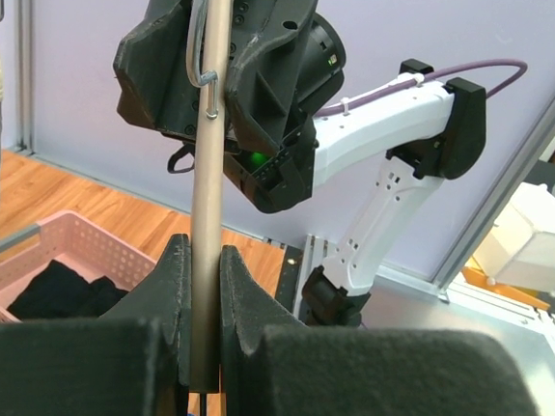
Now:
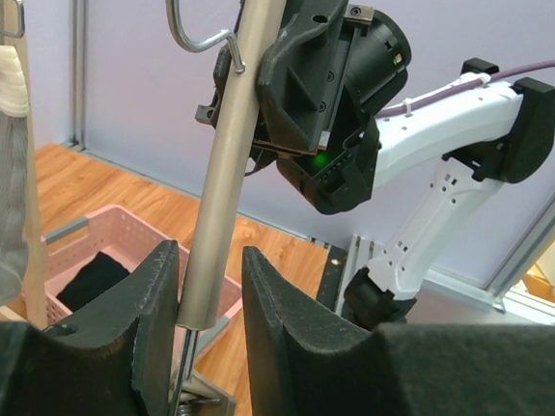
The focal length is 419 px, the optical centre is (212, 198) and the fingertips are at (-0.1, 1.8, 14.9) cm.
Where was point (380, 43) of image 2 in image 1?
[316, 44]
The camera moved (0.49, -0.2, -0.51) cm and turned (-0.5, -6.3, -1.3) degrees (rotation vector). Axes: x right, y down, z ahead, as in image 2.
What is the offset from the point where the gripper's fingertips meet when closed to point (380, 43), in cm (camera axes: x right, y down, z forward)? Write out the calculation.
In image 1: (316, 44)
Lens distortion: too large to triangulate
Estimated depth ≈ 29.8 cm
Right of the camera ≈ 12.1 cm
Down from the camera ≈ -11.1 cm
From the fingertips = (right, down, depth) - fingertips = (12.1, -11.1, 29.8) - (-0.1, 1.8, 14.9) = (12.2, -12.9, 14.9) cm
Between the fingers? no
